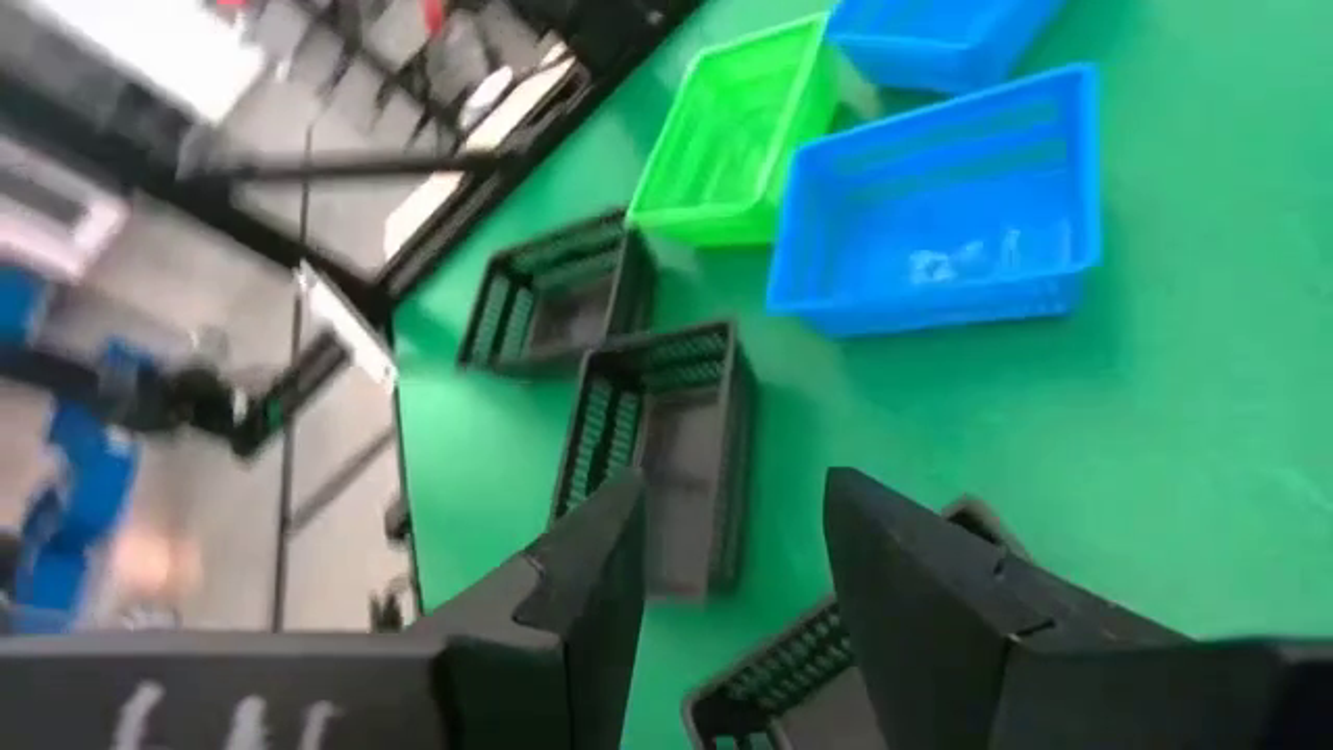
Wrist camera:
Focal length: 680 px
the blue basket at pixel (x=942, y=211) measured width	15.1 cm
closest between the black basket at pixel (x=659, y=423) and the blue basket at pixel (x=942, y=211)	The blue basket
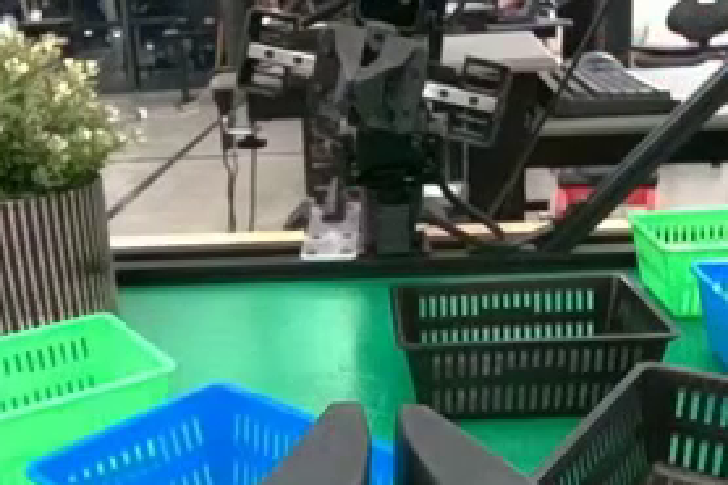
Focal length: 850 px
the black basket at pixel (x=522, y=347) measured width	13.9 cm
